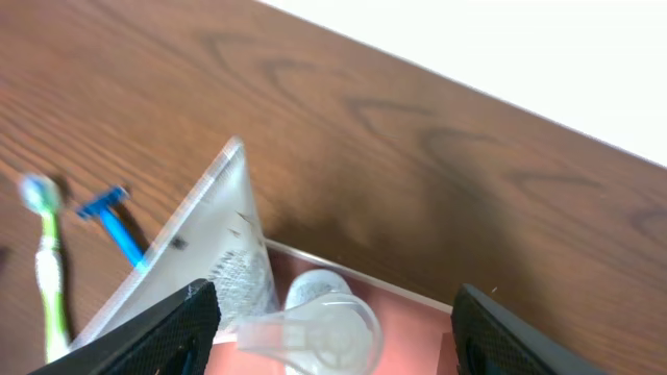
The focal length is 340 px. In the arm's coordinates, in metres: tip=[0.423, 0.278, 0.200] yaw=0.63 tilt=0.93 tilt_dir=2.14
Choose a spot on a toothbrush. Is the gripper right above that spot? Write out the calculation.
Toothbrush: pixel (40, 194)
Going straight down, the gripper lands at: (312, 348)
Offset right in the picture ≈ -0.243 m
Offset up in the picture ≈ 0.118 m
Picture right, in the arm's axes = (cos(yaw), sin(yaw)) = (cos(0.63), sin(0.63)) = (0.808, 0.589)
Picture up, in the arm's axes = (-sin(yaw), cos(yaw)) = (-0.589, 0.808)
Move = offset right · picture right + offset up · picture up = -0.243 · (0.808, 0.589) + 0.118 · (-0.589, 0.808) = (-0.266, -0.048) m
Goal = tip + move = (0.423, 0.278) + (-0.266, -0.048) = (0.157, 0.230) m
Length of the move = √((-0.266)² + (-0.048)²) = 0.270 m
Lined up (within 0.02 m)? 0.270 ≥ 0.02, so no
